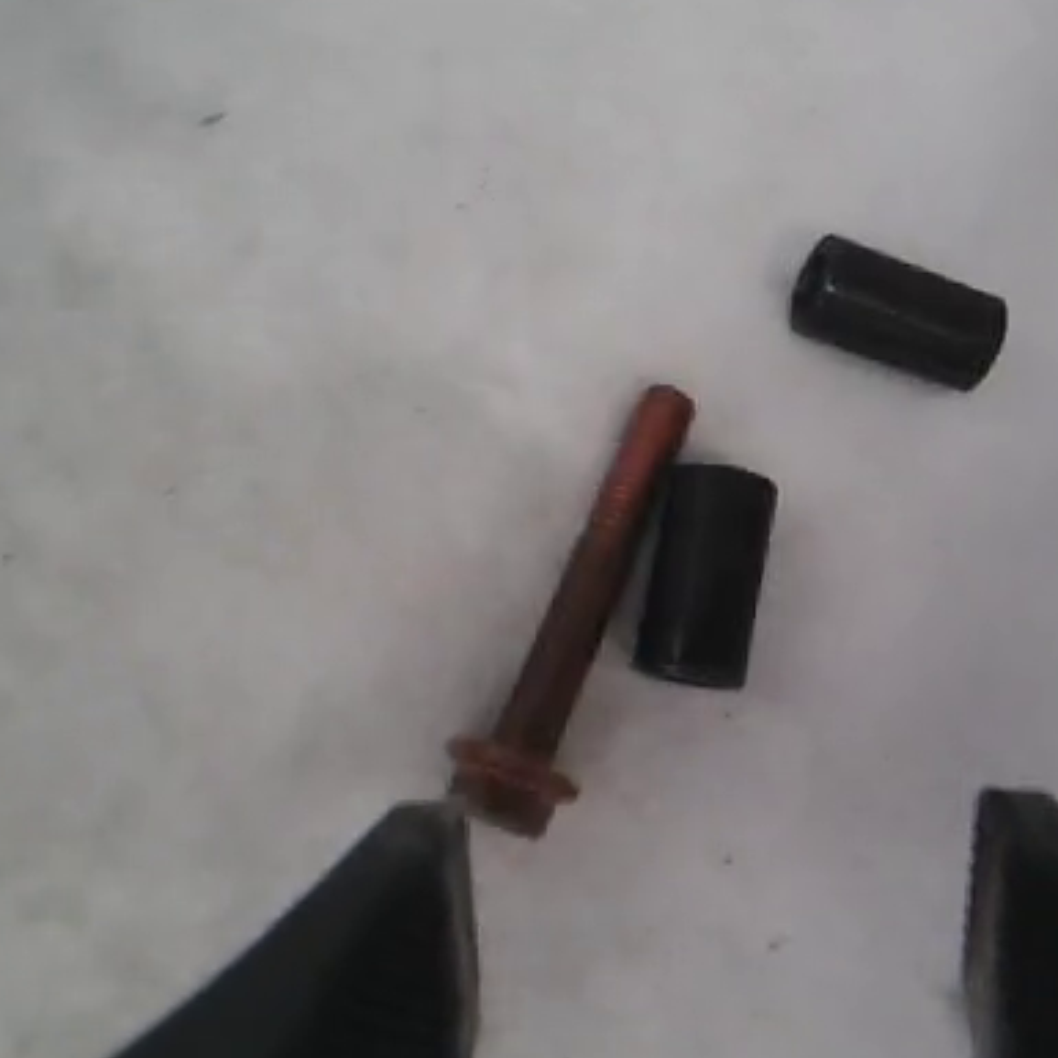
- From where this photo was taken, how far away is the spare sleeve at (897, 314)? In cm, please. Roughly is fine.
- Roughly 21cm from the viewpoint.
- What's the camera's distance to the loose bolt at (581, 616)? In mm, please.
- 194mm from the camera.
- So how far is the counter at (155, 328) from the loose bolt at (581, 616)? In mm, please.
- Best guess: 69mm.
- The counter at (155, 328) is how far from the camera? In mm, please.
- It's 183mm away.
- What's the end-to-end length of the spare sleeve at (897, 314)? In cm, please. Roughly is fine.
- It's about 3cm long.
